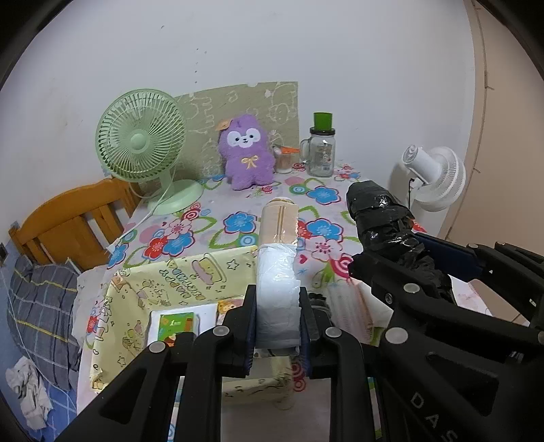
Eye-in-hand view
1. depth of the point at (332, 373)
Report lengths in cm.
6cm
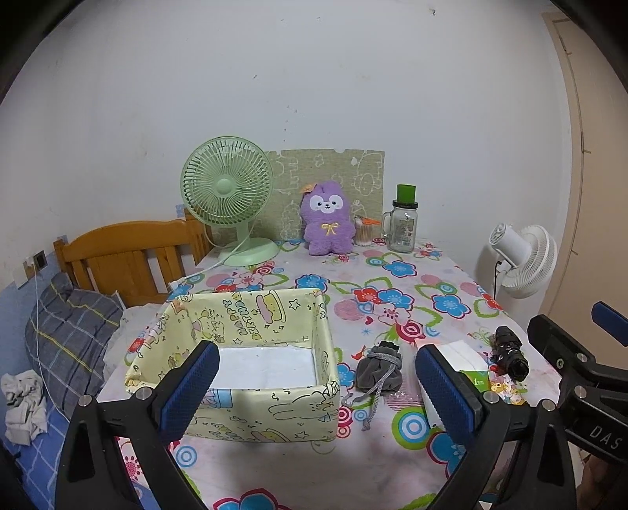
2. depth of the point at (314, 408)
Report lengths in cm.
17cm
